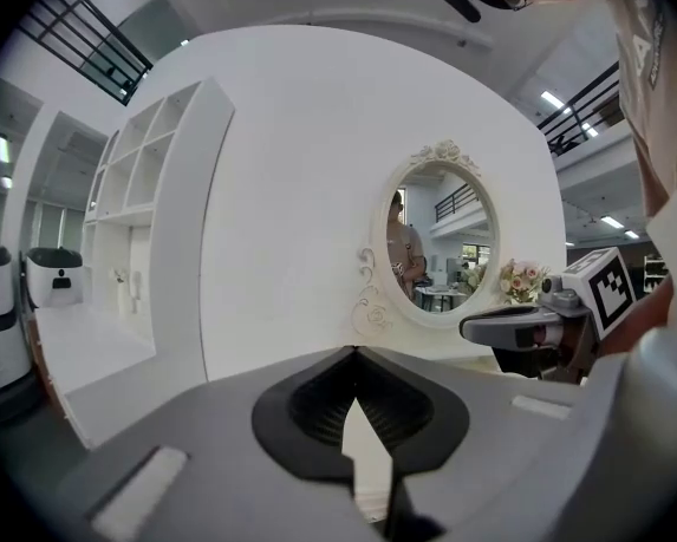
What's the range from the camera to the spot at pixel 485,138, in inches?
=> From the lens, the spot at pixel 485,138 is about 9.4 in away.
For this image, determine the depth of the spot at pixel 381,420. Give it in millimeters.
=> The estimated depth of the spot at pixel 381,420 from the camera is 80 mm.
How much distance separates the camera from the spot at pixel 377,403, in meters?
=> Measured from the camera, the spot at pixel 377,403 is 0.084 m away.
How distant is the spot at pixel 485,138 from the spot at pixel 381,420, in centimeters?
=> The straight-line distance between the spot at pixel 381,420 and the spot at pixel 485,138 is 47.0 cm.
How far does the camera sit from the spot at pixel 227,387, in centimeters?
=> From the lens, the spot at pixel 227,387 is about 6.1 cm away.
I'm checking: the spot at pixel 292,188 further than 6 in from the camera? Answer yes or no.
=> Yes
